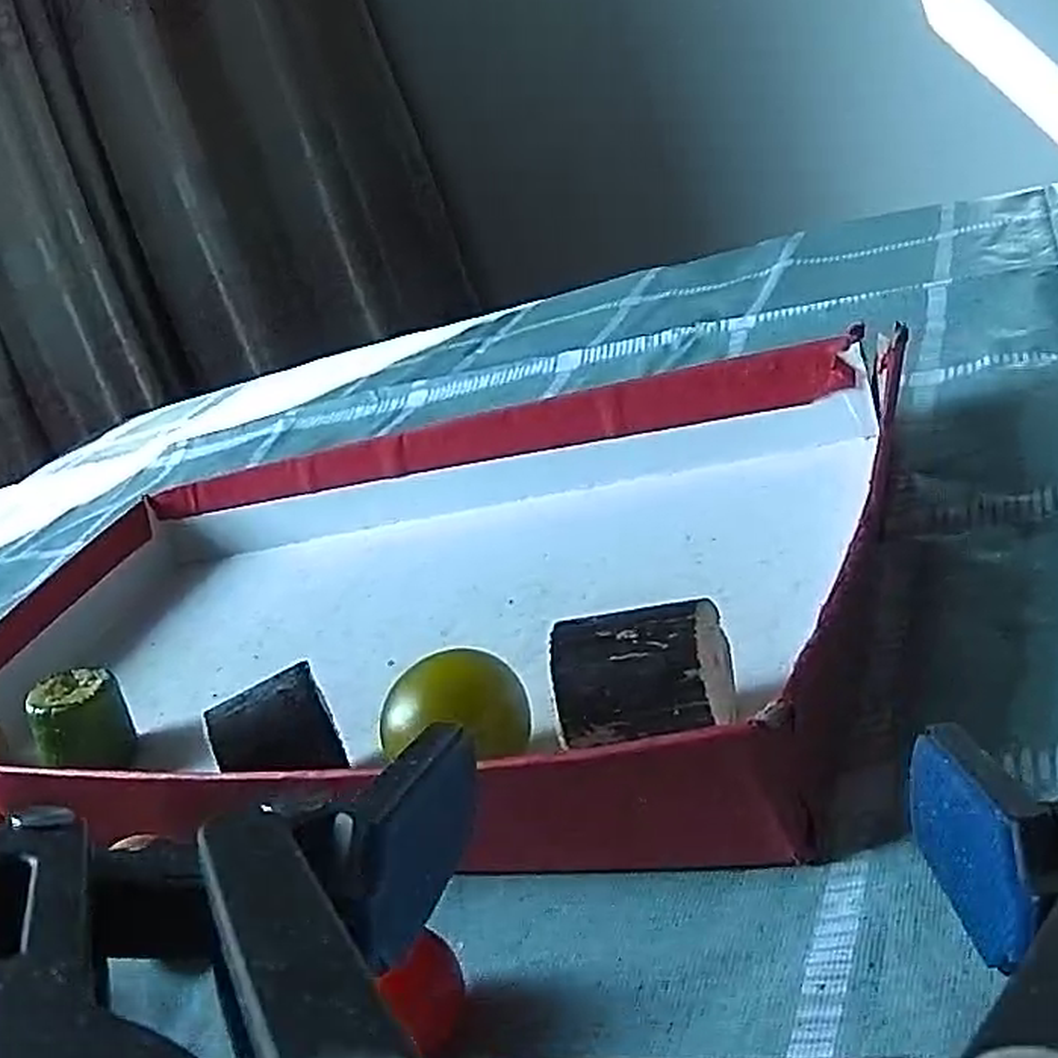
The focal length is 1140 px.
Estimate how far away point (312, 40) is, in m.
1.274
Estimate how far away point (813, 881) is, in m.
0.193
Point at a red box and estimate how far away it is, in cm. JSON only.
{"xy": [509, 522], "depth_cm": 37.5}
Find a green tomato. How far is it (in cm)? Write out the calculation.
Pixel: (459, 686)
Endpoints: (385, 702), (529, 704)
Apparent size = √((529 - 385)² + (704 - 702)²) = 144 px
Real size ≈ 3.2 cm
Depth = focal length · real size / apparent size = 1140 · 3.2 / 144 = 25.3 cm
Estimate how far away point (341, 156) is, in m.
1.325
